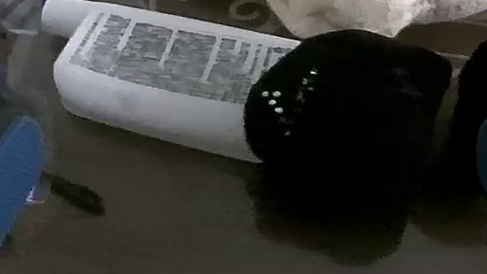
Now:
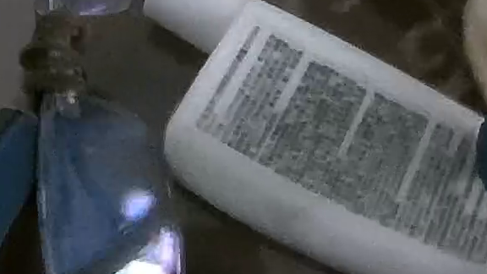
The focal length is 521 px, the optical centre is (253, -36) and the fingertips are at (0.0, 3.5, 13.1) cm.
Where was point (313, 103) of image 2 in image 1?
[140, 43]
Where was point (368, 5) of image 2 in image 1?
out of view
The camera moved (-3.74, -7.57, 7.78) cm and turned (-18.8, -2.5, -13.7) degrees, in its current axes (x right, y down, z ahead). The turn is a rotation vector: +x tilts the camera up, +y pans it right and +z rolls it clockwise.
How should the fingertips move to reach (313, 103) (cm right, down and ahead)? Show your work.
Same point in image 1: (140, 43)
Lens distortion: small
Without the rotation = (140, 43) rotated by (18.8, 2.5, 13.7) degrees = (167, -155)
Disparity in y = -155 - 103 = -258 px
Pixels from centre = -155 - (-36) = -119 px
Depth = (focal length * move down - pixels from centre * move ahead) / disparity = (521 * (-7.57) - (-119) * 7.78) / (-258) = (-3943.97 - (-925.82)) / (-258) = -3018.15 / (-258) = 11.7 cm
Right of the camera = (x - centre x) * depth / focal length = (313 - 253) * 11.7 / 521 = 1.3 cm
Down from the camera = (y - centre y) * depth / focal length = (103 - (-36)) * 11.7 / 521 = 3.1 cm
From the fingertips = (right, down, depth) - fingertips = (1.3, 3.1, 11.7) - (0.0, 3.5, 13.1) = (1.3, -0.4, -1.4) cm
Between the fingers? yes
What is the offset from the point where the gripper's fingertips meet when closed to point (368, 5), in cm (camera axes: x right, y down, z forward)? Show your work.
Same point in image 1: out of view, so can't triangulate
Depth by eye ≈ 13.8 cm
Right of the camera = (x - centre x) * depth / focal length = (368 - 253) * 13.8 / 521 = 3.0 cm
Down from the camera = (y - centre y) * depth / focal length = (5 - (-36)) * 13.8 / 521 = 1.1 cm
From the fingertips = (right, down, depth) - fingertips = (3.0, 1.1, 13.8) - (0.0, 3.5, 13.1) = (3.0, -2.4, 0.7) cm
Between the fingers? no
